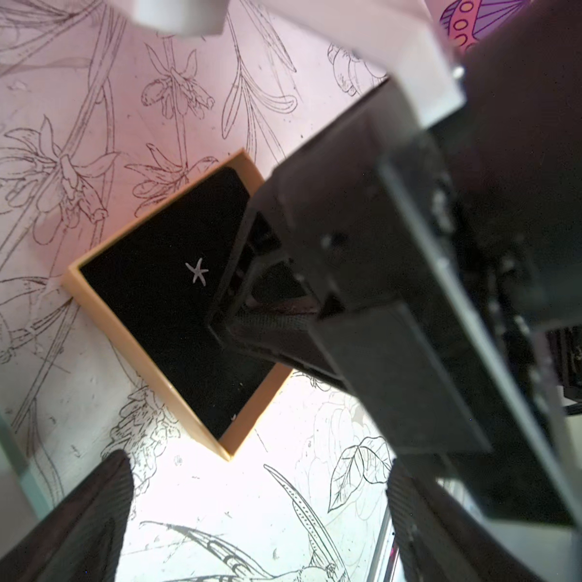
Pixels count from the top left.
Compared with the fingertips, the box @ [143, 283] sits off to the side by 4.4cm left.
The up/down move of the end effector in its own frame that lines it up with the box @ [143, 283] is 3.3cm up.
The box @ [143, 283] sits 12.3cm from the camera.
